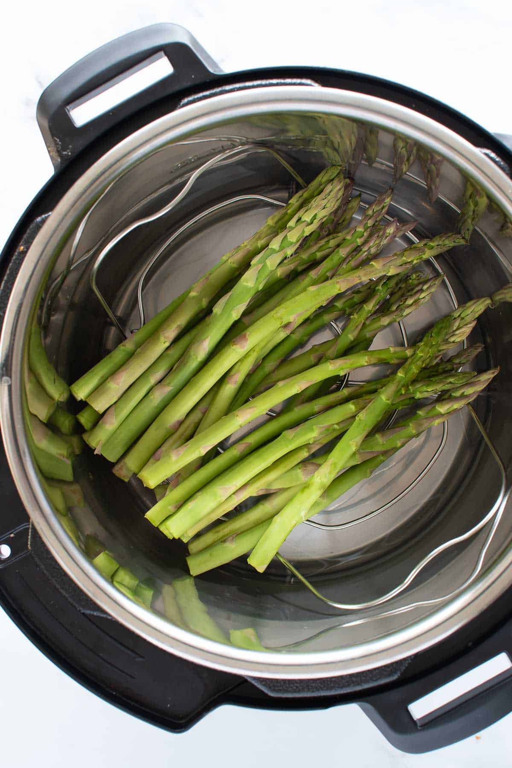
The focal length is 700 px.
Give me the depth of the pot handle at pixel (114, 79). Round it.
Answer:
~11 inches
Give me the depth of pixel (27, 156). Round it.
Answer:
~16 inches
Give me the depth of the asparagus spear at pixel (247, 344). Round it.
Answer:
~13 inches
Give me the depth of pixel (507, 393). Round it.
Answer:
~15 inches
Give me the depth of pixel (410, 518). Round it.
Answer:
~16 inches
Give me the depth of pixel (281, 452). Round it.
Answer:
~13 inches
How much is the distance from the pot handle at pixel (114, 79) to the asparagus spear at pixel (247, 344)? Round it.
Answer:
~5 inches
